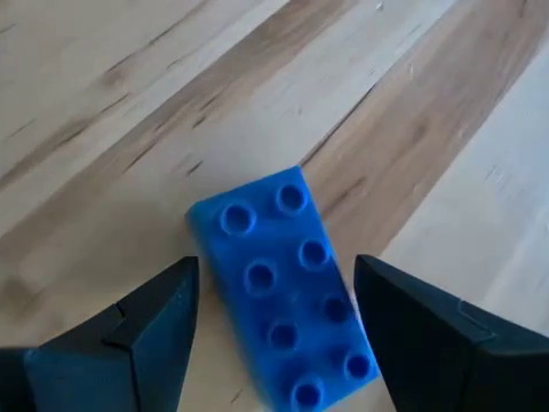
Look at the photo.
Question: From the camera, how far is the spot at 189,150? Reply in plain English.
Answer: The distance between the lens and the spot at 189,150 is 11.8cm.

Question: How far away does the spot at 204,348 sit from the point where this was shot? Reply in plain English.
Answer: The spot at 204,348 lies at roughly 11.1cm from the camera.

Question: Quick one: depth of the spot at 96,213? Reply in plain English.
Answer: The distance from the camera to the spot at 96,213 is 10.5cm.

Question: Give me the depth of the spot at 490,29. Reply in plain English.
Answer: The distance from the camera to the spot at 490,29 is 18.0cm.

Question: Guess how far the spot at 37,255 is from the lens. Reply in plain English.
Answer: The camera sees the spot at 37,255 at a depth of 9.7cm.

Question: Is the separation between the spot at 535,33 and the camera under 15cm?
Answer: No

